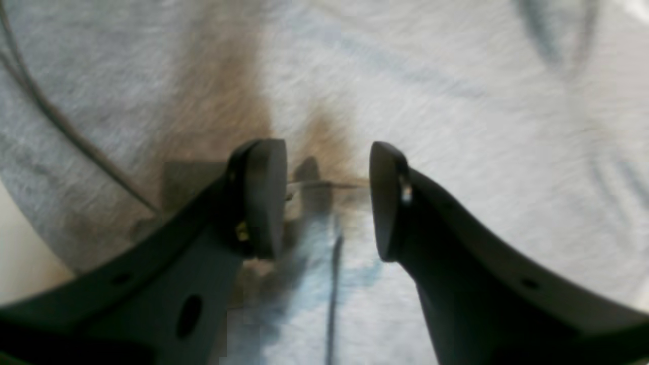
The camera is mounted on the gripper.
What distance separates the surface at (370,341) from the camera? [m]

0.193 m

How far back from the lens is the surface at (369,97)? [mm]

189 mm

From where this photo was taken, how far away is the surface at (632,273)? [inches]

8.8 in

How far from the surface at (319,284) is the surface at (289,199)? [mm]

61 mm

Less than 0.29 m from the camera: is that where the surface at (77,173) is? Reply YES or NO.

YES

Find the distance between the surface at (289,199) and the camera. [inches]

7.1 in

